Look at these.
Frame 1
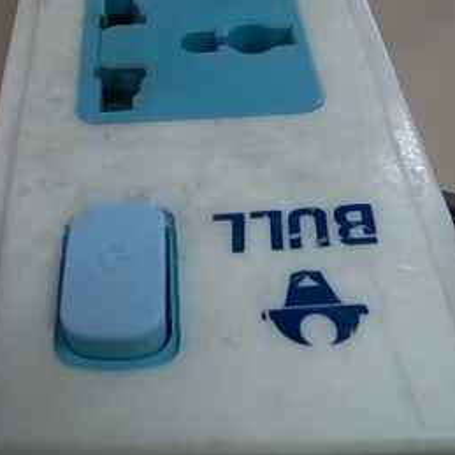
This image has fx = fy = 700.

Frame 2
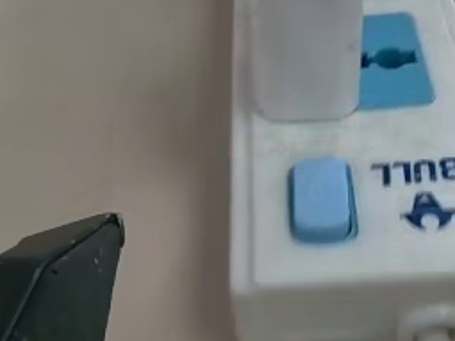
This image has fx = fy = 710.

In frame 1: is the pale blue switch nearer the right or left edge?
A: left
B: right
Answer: A
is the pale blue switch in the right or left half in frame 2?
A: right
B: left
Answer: A
